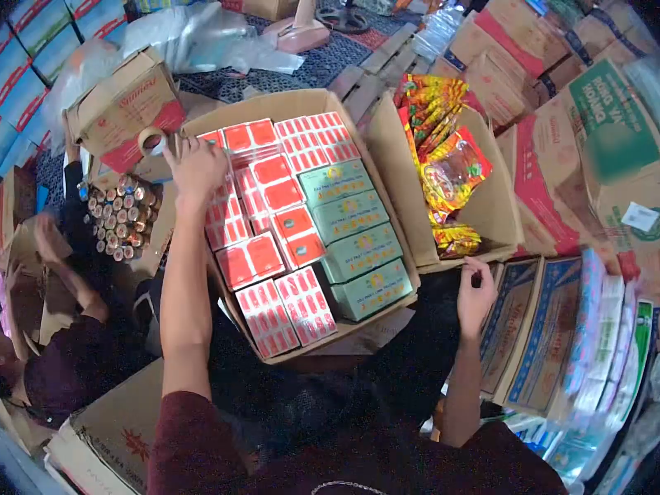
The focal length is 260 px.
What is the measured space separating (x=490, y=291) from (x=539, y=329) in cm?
43.4

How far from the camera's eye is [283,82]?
3.316 ft

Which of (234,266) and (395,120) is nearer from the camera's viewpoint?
(234,266)

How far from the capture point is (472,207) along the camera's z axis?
26.12 inches

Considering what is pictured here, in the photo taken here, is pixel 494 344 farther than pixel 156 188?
No

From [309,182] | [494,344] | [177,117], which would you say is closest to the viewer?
[309,182]

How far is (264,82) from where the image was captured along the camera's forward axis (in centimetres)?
99.3

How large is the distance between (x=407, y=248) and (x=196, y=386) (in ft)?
1.44

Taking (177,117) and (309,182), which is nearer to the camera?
(309,182)

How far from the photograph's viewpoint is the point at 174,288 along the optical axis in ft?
0.93

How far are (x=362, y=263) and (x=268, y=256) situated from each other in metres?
0.17

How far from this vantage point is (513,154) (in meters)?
0.61

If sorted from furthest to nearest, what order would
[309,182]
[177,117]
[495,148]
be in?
[177,117] → [495,148] → [309,182]

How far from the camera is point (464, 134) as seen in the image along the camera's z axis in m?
0.54

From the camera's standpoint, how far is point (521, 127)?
23.77 inches

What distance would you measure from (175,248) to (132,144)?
1.808 feet

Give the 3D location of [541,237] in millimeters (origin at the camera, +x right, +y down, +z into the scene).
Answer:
(675, -31, 603)

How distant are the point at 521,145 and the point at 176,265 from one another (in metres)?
0.92

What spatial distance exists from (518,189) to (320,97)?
576mm

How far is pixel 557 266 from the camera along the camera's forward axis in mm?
609

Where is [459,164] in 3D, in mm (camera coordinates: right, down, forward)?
(316, -201, 537)

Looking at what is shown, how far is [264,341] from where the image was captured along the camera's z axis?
41.4 centimetres

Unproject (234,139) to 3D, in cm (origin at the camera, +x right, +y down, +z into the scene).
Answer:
(-19.6, -22.4, 46.8)
